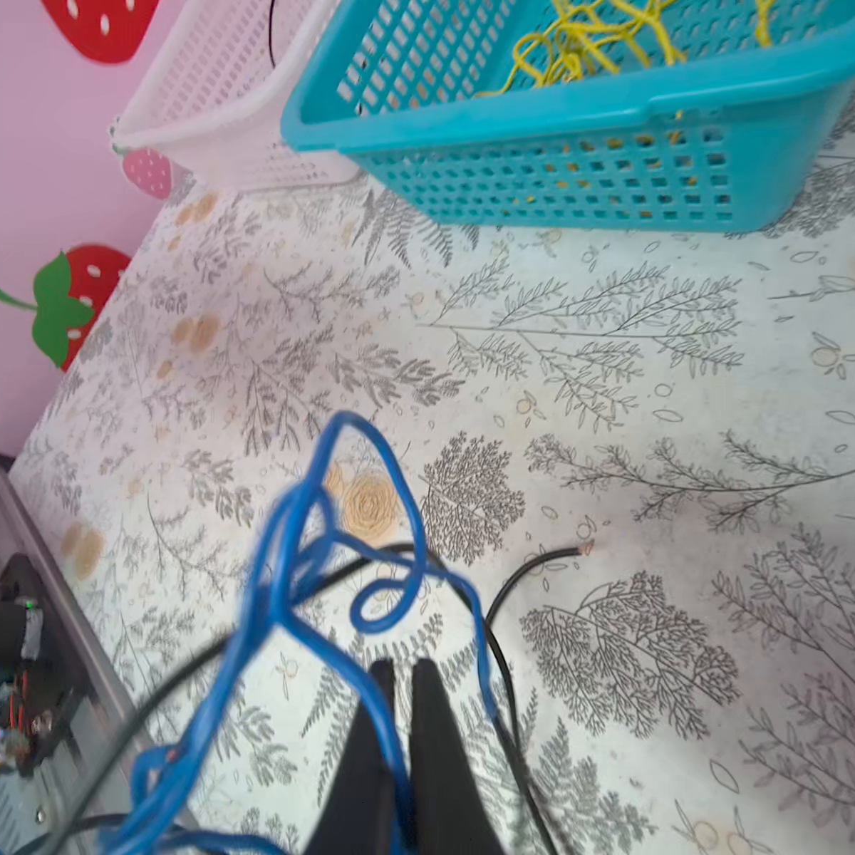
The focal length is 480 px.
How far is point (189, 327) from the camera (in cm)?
45.6
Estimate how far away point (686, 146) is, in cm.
16.5
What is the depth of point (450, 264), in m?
0.30
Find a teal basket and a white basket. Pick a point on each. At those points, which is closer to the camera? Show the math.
Teal basket: pixel (686, 147), depth ≈ 16.5 cm
White basket: pixel (216, 78), depth ≈ 48.5 cm
Comparison: 16.5 < 48.5
Closer to the camera: teal basket
